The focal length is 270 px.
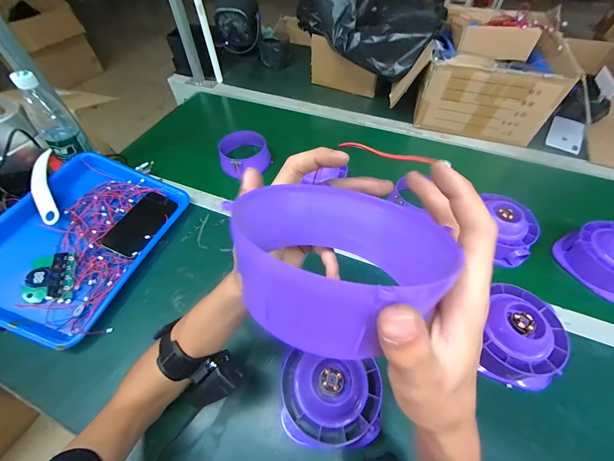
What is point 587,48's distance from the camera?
1232 mm

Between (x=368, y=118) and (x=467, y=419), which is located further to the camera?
(x=368, y=118)

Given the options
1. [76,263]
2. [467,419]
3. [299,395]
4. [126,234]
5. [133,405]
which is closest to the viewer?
[467,419]

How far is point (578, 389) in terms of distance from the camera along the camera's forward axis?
0.376m

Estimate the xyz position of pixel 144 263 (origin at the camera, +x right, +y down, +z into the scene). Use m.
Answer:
(-0.293, 0.060, 0.480)

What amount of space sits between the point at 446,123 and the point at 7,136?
0.973 metres

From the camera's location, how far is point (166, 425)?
0.357 m

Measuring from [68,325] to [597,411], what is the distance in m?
0.786

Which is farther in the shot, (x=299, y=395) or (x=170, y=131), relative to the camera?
(x=170, y=131)

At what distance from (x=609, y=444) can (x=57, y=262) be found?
0.864 metres

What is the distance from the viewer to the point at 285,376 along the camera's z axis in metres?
0.353

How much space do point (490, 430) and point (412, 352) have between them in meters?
0.389

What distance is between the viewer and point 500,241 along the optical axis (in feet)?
1.571

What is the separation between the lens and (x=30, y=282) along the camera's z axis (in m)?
0.438

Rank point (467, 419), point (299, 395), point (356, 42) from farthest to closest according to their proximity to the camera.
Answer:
point (356, 42)
point (299, 395)
point (467, 419)

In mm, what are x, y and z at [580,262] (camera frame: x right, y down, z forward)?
(493, 58, 478)

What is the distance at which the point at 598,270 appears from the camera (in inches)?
18.08

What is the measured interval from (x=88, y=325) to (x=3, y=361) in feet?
0.674

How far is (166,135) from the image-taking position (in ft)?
2.848

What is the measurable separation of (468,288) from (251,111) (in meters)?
0.998

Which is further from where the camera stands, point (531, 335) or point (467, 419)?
point (531, 335)

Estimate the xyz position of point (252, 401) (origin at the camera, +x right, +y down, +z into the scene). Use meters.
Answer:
(-0.076, 0.240, 0.373)

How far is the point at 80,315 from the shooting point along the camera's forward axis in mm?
431
